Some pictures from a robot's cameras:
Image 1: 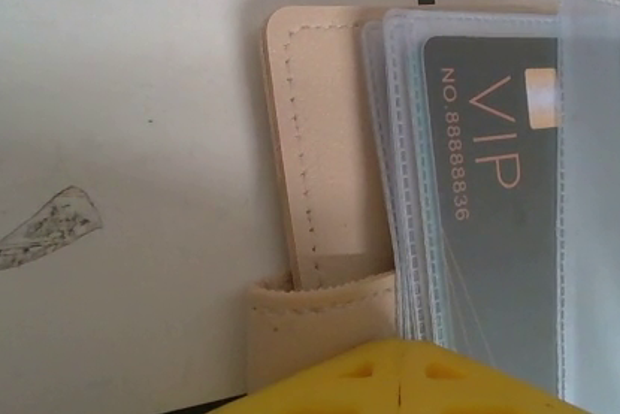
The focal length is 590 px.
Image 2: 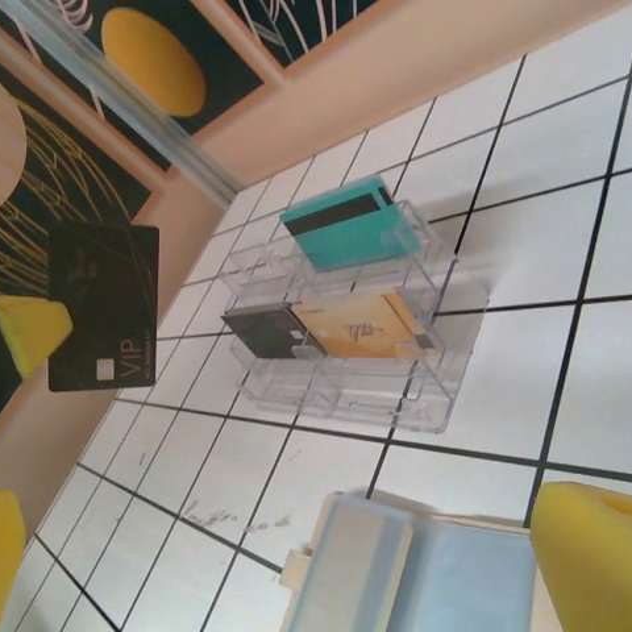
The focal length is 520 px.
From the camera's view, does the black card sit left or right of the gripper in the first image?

right

